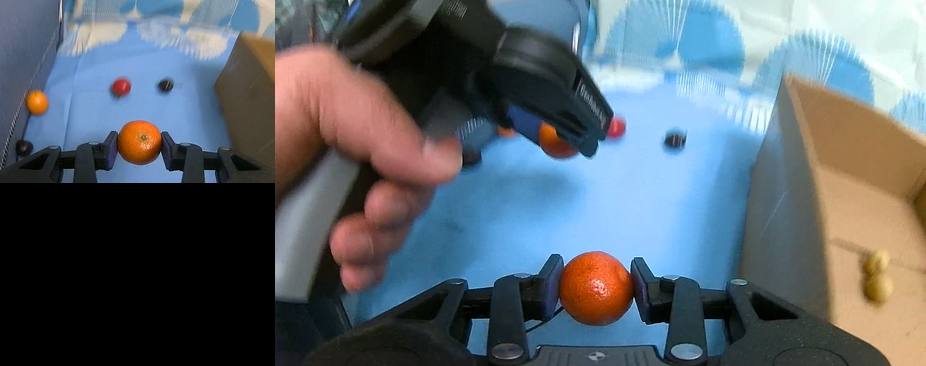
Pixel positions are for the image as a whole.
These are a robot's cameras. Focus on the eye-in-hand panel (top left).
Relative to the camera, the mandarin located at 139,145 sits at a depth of 13 cm.
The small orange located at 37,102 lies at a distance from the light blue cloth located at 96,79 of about 12 cm.
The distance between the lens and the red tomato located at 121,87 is 31 cm.
